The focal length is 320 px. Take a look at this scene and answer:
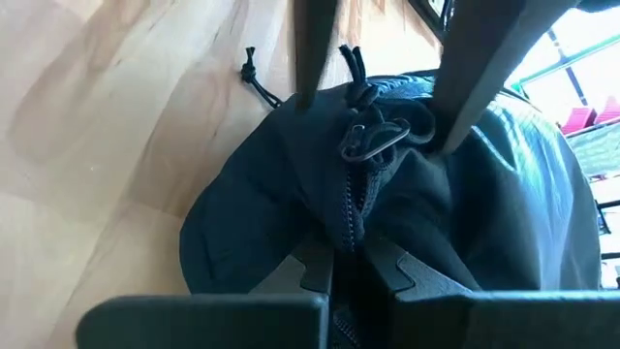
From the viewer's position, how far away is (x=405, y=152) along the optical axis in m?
0.10

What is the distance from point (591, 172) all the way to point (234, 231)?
4608 mm

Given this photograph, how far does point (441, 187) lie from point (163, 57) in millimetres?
146

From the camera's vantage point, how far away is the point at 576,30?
10.842 ft

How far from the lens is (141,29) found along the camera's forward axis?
0.16 metres

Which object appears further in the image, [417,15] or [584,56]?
[584,56]

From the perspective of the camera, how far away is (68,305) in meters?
0.10

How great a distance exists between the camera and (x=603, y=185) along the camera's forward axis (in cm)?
343.6

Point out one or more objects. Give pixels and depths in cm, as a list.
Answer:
- zip (351, 198): 9.0 cm

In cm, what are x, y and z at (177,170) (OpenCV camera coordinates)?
(-6.2, -0.3, 14.6)

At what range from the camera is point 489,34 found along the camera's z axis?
0.09m

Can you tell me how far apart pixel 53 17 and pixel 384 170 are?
14.9 cm

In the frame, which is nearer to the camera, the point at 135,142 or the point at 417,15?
the point at 135,142

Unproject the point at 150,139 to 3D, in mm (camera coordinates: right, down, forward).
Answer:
(-73, -17, 142)

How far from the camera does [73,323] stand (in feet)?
0.34

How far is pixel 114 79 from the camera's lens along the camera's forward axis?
5.48 inches

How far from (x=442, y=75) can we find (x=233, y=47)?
0.14m
